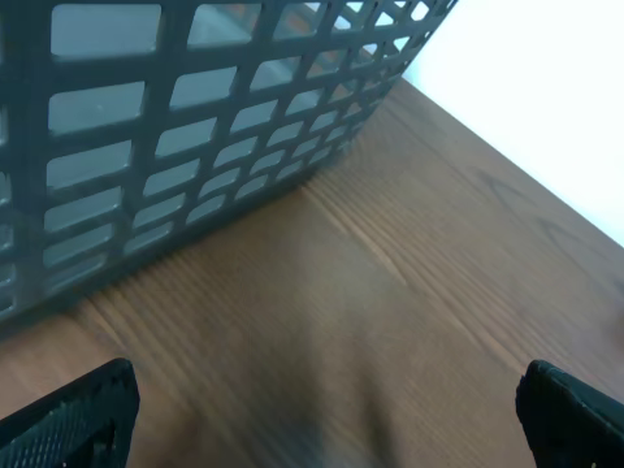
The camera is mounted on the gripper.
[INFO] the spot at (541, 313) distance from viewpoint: 38cm
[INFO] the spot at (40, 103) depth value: 10cm
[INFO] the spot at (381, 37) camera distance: 21cm
